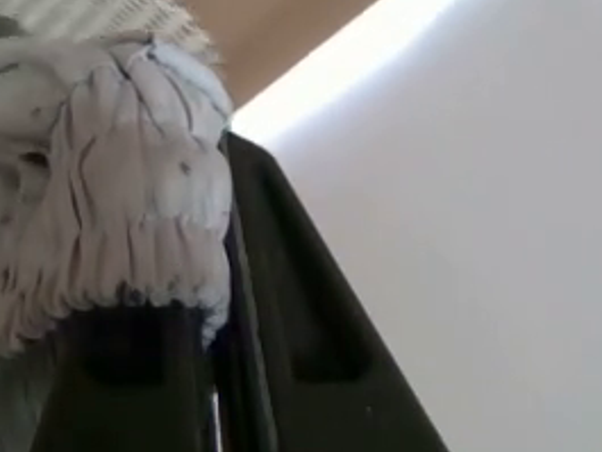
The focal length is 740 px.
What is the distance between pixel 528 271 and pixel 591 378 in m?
0.126

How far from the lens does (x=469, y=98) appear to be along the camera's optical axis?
942 mm

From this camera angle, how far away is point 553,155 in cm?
90.2

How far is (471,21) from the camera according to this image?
94.3 cm

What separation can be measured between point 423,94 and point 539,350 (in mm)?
330

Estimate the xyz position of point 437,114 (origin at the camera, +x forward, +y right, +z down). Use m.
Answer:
(0.957, 0.163, -0.139)

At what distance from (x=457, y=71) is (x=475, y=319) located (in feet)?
0.977

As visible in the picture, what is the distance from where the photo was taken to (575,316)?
879 mm

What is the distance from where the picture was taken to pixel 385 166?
3.214ft

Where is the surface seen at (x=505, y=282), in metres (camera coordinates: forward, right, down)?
(0.915, 0.227, 0.063)

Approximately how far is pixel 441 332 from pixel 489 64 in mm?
324

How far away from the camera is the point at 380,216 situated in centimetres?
97.4

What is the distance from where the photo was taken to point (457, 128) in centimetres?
94.4

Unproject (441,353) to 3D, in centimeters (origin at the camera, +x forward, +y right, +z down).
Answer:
(92.8, 15.9, 14.8)

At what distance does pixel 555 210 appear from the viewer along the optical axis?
35.37 inches

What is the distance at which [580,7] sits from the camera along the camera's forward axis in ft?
2.917
